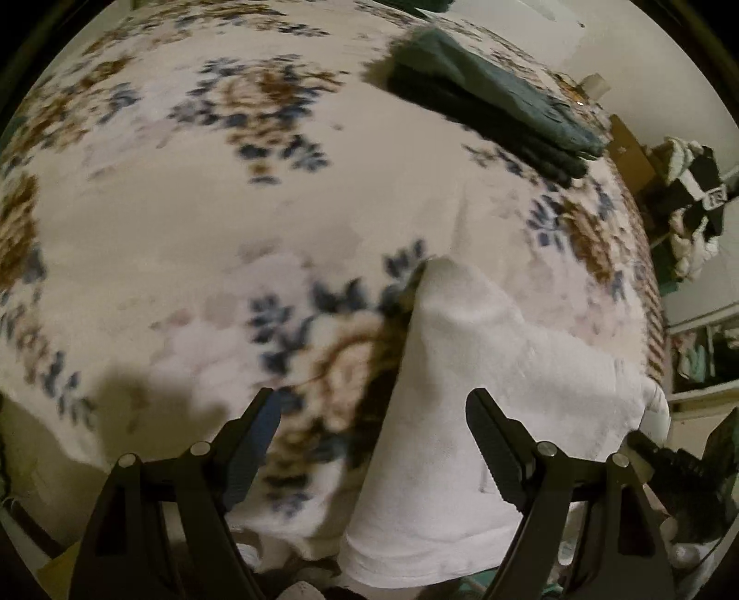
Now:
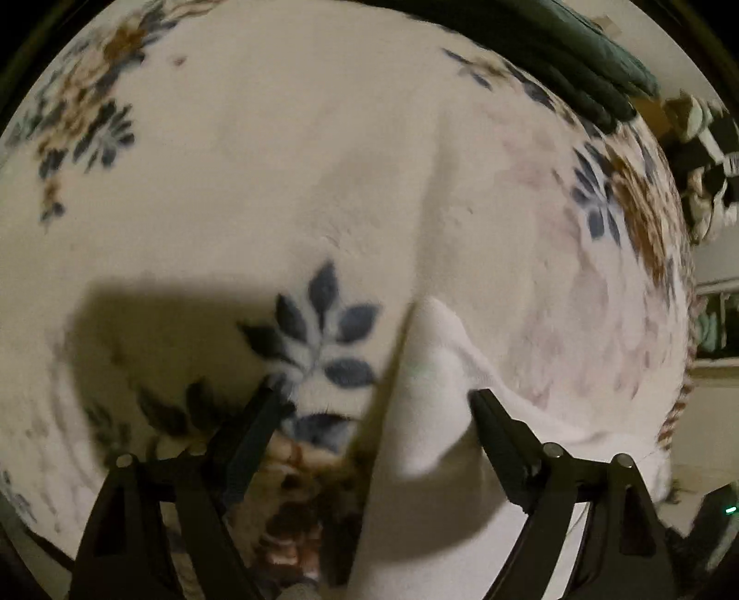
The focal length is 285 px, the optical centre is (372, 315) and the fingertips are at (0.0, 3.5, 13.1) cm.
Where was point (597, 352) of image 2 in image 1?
[550, 307]
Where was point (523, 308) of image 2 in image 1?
[502, 271]
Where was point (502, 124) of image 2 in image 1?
[490, 187]
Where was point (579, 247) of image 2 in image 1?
[531, 249]
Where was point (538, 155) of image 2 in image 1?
[509, 203]
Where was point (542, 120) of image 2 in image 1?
[513, 184]
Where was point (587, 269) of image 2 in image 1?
[538, 260]
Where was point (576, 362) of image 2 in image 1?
[535, 307]
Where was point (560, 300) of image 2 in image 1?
[521, 272]
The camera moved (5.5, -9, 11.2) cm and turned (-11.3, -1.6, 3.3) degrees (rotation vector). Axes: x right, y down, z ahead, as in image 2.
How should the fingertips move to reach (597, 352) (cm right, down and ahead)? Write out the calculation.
Same point in image 1: (550, 307)
Lens distortion: too large to triangulate
Estimated depth ≈ 12.8 cm
Right of the camera ≈ 13.3 cm
Down from the camera ≈ 2.2 cm
Offset = (right, down, depth) − fingertips = (13.3, 2.2, 12.8) − (0.0, 3.5, 13.1) = (13.3, -1.3, -0.3) cm
Would the fingertips close on that exact spot? no
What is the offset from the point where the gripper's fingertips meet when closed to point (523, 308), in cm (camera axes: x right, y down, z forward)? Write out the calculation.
Same point in image 1: (502, 271)
Lens distortion: noticeable, but triangulation still works here
With the camera's turn undone = (502, 271) rotated by (11.3, 1.6, -3.3) degrees = (515, 201)
Parallax in y = 201 − 308 = -107 px
Pixels from centre = 201 − 315 = -114 px
Depth = (focal length × move down − pixels from centre × move ahead) ÷ parallax = (285 × (-9) − (-114) × 11.2) ÷ (-107) = (-2565 − (-1276.8)) ÷ (-107) = -1288.2 ÷ (-107) = 12.0 cm
Right of the camera ≈ 7.1 cm
Down from the camera ≈ -0.3 cm
Offset = (right, down, depth) − fingertips = (7.1, -0.3, 12.0) − (0.0, 3.5, 13.1) = (7.1, -3.8, -1.1) cm
Would the fingertips close on that exact spot? no
